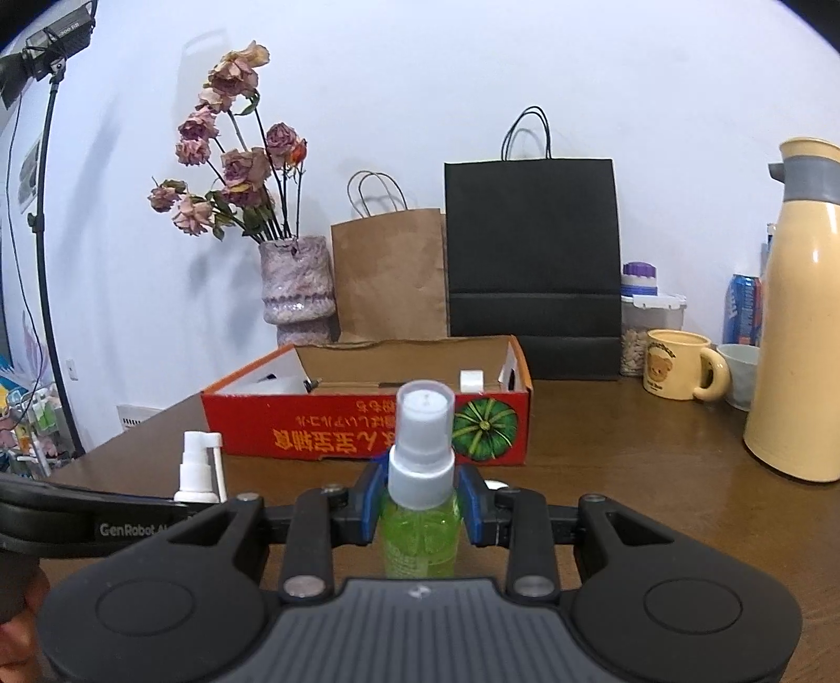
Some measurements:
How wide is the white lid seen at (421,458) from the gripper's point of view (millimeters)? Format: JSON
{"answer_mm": 17}

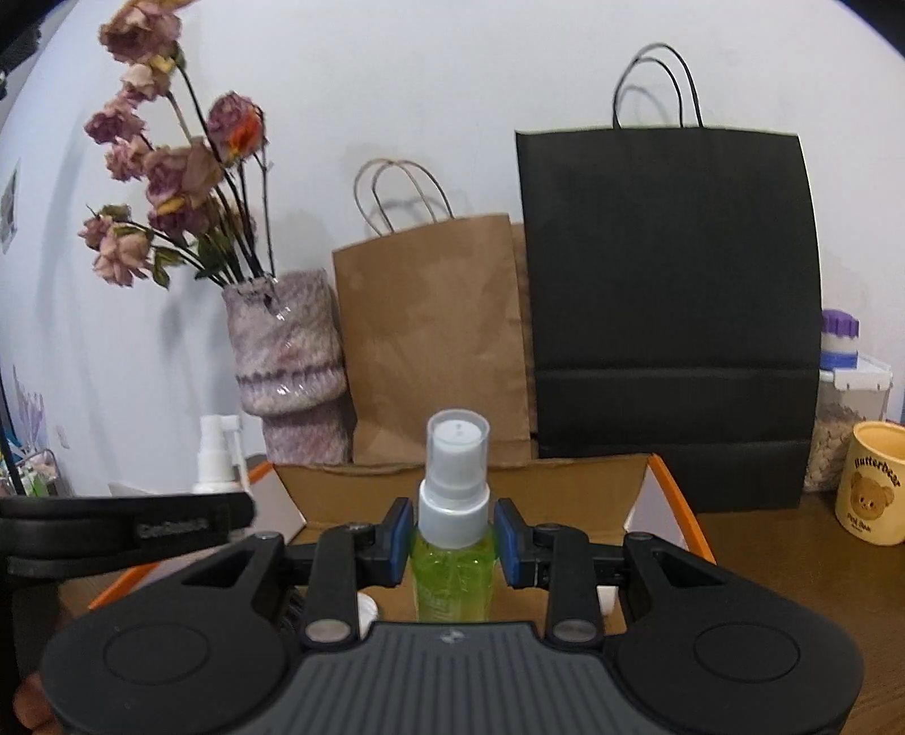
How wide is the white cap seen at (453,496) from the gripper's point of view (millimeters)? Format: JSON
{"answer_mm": 17}

